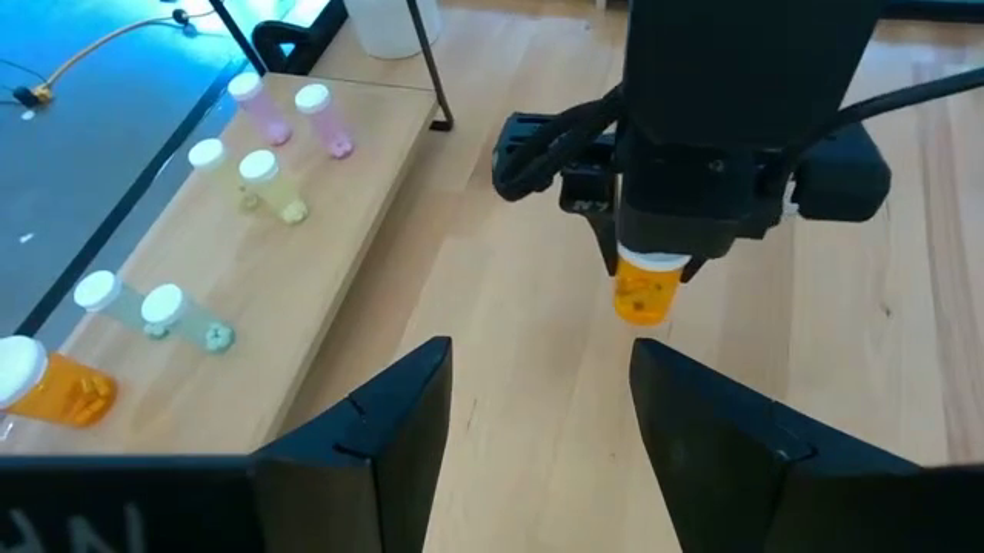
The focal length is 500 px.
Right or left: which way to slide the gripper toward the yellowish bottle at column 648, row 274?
Right
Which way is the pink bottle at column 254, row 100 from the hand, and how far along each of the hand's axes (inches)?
Left by 8.4 inches / up by 2.2 inches / forward by 13.4 inches
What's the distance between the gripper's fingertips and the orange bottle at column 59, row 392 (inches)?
14.1 inches
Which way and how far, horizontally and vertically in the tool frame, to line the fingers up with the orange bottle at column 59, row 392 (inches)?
Left by 11.5 inches / down by 4.7 inches
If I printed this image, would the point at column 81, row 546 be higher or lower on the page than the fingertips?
Lower
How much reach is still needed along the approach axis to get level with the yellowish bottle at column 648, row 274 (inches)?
6.8 inches
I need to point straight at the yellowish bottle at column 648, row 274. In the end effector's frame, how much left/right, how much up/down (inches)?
Right by 3.0 inches / down by 1.5 inches
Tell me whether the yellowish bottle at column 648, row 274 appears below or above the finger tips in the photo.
Above
